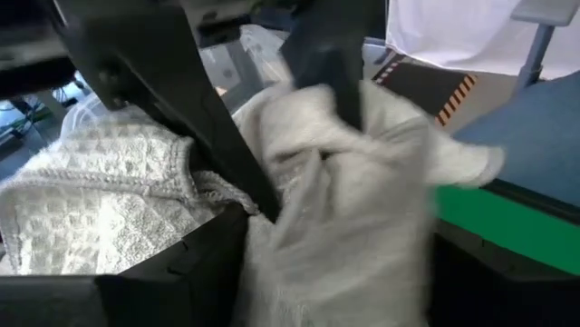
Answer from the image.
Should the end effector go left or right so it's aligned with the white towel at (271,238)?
left
